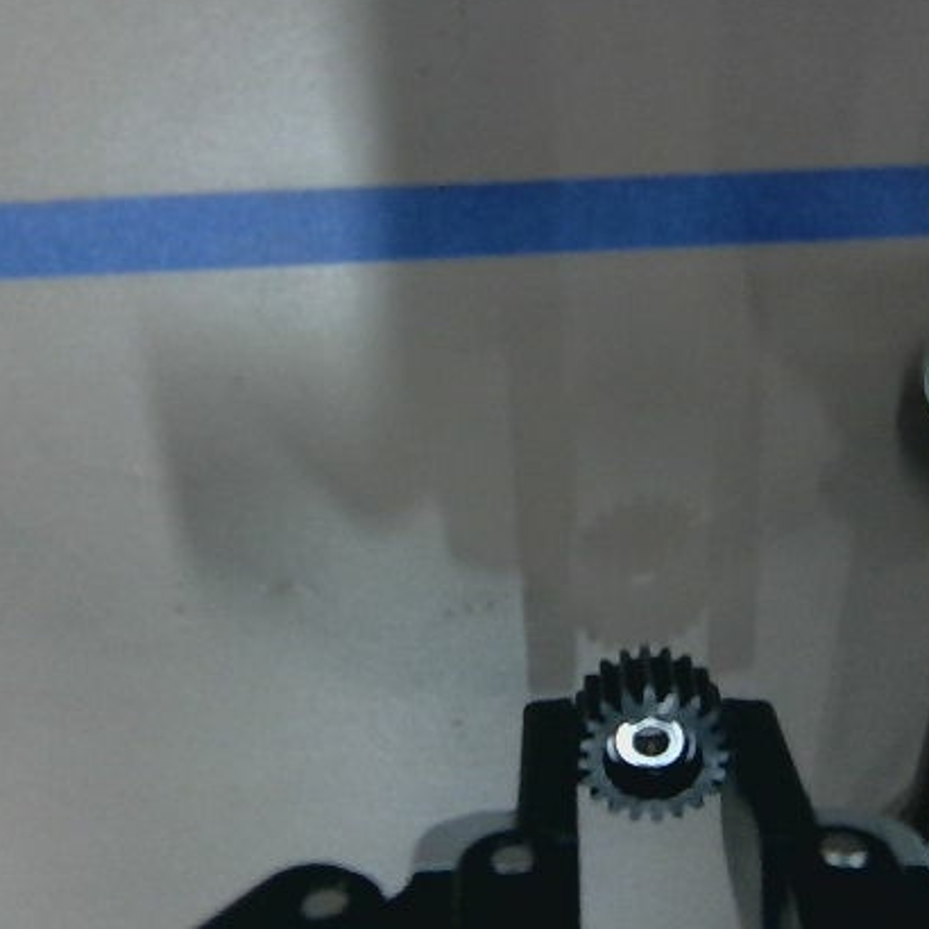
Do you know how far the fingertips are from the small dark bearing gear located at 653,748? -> approx. 0.7 inches
